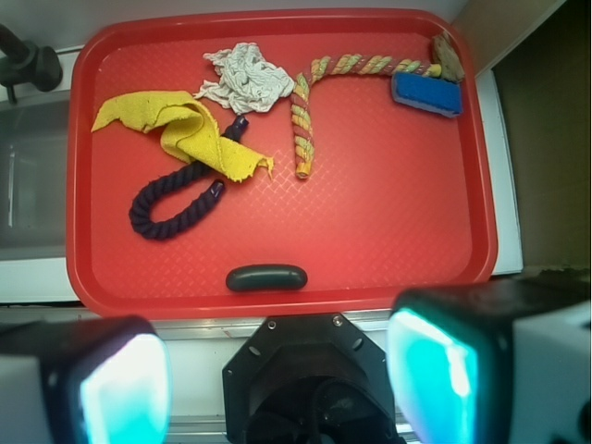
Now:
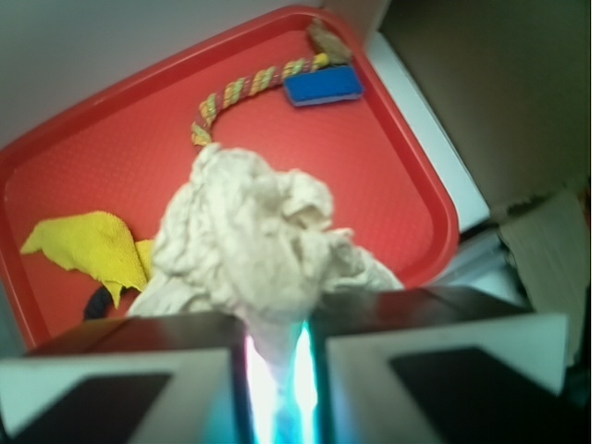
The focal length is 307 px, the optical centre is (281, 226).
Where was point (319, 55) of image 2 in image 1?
[434, 64]
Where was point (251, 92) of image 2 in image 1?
[361, 70]
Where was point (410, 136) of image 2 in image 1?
[485, 169]
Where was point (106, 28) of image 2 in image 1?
out of view
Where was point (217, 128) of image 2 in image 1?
[317, 89]
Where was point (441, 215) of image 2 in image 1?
[482, 251]
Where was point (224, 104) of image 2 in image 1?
[333, 71]
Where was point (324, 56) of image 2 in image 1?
[438, 68]
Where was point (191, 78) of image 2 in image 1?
[312, 36]
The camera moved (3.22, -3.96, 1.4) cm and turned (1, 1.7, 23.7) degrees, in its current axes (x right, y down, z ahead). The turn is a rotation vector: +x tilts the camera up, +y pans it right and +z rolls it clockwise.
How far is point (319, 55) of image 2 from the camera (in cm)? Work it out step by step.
In image 1: (434, 64)
Lens distortion: too large to triangulate
Depth by eye: about 29.1 cm
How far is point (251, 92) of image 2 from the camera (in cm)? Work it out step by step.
In image 1: (361, 70)
Lens distortion: small
Corrected for the turn = (361, 70) rotated by (-1, -1.7, -23.7) degrees = (284, 60)
Shift in x = 284 - 251 = 33 px
Pixels from centre = 284 - 281 = 3 px
Depth = (focal length * move right - pixels from centre * move ahead) / shift = (307 * 3.22 - 3 * 1.4) / 33 = (988.54 - 4.2) / 33 = 984.34 / 33 = 29.8 cm
